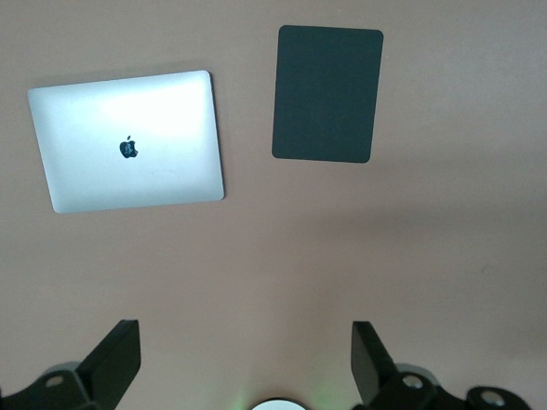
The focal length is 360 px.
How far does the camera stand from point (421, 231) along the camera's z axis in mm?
635

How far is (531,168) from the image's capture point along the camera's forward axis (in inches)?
24.07

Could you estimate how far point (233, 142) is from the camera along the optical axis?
0.602 m

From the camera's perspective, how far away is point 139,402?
715 mm

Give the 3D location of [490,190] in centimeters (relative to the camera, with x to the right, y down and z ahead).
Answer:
(37.2, -2.6, 61.9)

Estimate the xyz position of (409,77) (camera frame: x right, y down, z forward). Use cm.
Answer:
(21.9, -20.5, 57.9)

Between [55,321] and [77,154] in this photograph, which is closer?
[77,154]

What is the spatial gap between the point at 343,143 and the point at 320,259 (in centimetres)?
20.8

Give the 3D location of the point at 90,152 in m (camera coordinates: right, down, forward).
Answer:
(-0.309, -0.090, 0.601)

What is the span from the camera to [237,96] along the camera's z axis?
585mm

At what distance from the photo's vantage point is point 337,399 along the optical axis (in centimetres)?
71.1

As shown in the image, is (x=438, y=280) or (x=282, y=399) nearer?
(x=438, y=280)

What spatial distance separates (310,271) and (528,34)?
1.702ft

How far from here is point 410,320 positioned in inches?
26.47

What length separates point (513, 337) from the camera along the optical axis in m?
0.680

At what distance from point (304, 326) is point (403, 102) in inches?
17.03

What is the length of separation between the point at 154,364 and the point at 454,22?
0.798 meters

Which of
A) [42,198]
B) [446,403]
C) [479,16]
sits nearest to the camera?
[446,403]

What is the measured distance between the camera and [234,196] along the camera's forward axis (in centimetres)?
62.2

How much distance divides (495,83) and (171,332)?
2.334 ft

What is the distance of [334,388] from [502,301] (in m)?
0.355

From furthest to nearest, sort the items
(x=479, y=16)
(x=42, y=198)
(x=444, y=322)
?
(x=444, y=322)
(x=42, y=198)
(x=479, y=16)
